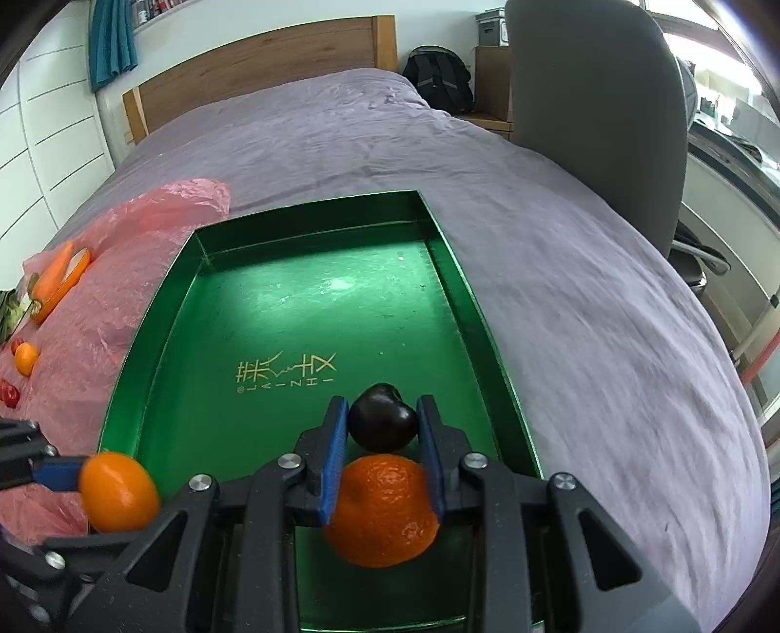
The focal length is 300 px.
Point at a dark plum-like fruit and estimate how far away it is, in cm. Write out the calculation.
Position in the image: (381, 424)
Edges: (359, 395), (403, 448)
Span in the image = √((403 - 359)² + (448 - 395)²) = 69 px
Physical span ≈ 2.8 cm
Depth = focal length · physical span / span in the image = 300 · 2.8 / 69 = 12.2 cm
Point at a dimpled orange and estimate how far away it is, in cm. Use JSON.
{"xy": [383, 511], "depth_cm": 8.4}
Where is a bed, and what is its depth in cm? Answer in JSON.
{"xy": [341, 132], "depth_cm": 55.2}
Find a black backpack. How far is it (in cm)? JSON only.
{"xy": [439, 78], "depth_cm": 105.8}
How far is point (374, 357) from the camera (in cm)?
16.9
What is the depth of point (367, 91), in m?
0.89
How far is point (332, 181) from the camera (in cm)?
34.1
